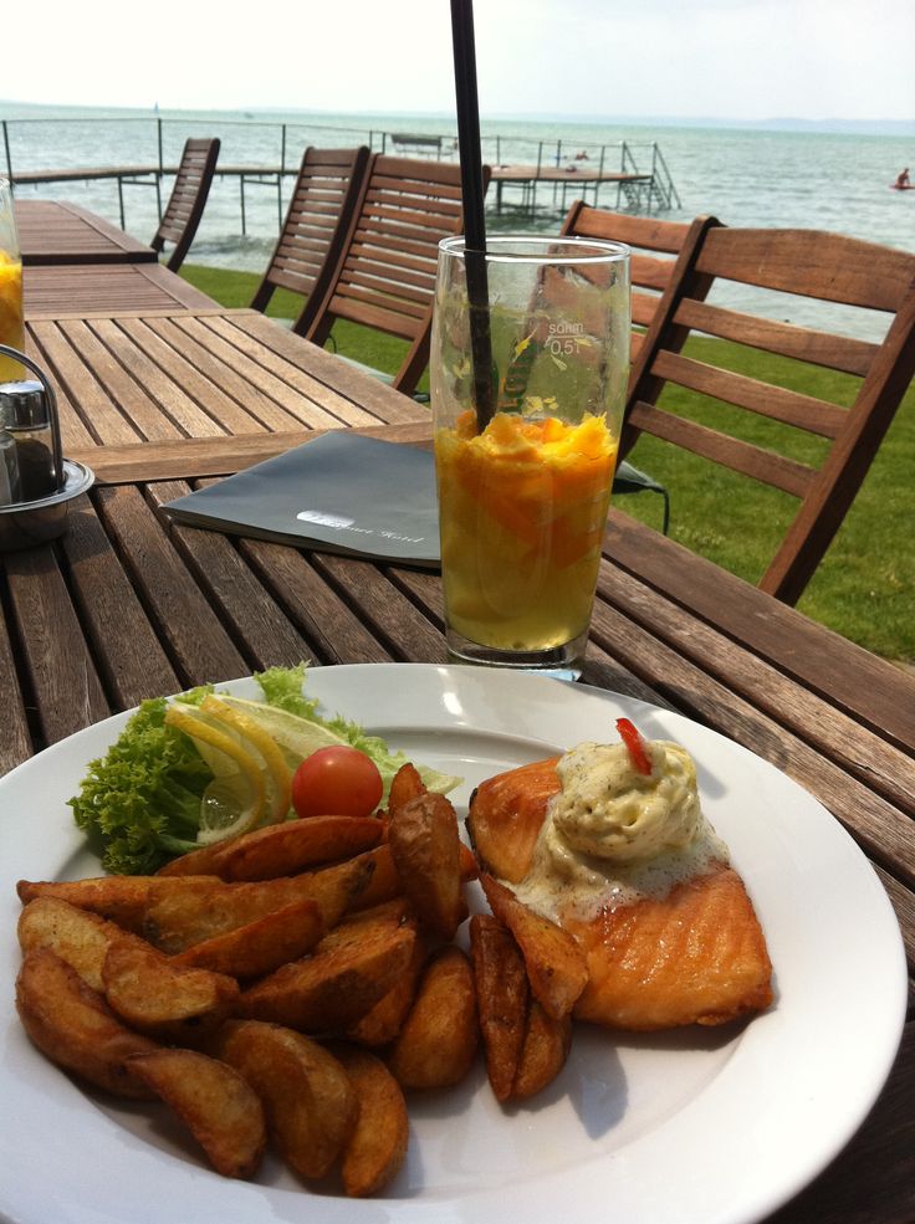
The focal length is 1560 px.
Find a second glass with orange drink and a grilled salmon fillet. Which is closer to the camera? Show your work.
Second glass with orange drink: at (527, 443), depth ≈ 61.7 cm
Grilled salmon fillet: at (639, 935), depth ≈ 48.8 cm
Depths: 48.8 < 61.7
Answer: grilled salmon fillet
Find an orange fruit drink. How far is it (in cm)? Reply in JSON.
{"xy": [522, 527], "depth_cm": 62.5}
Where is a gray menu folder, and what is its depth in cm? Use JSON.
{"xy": [331, 500], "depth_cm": 82.2}
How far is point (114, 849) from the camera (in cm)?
52.2
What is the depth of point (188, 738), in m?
0.556
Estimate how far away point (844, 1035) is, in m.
0.446
